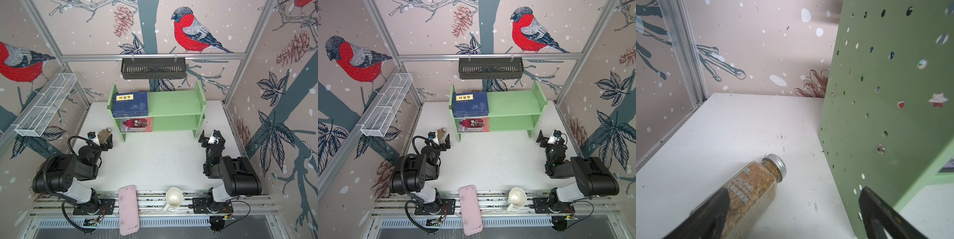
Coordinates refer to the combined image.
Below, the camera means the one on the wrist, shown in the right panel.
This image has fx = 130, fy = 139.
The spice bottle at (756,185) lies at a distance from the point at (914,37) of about 20.2 cm.
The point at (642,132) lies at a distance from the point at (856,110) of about 43.6 cm.
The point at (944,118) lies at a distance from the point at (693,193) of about 28.9 cm.
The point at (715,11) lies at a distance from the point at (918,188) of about 53.1 cm.
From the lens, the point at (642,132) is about 29.5 cm away.
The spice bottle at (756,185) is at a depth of 16.6 cm.
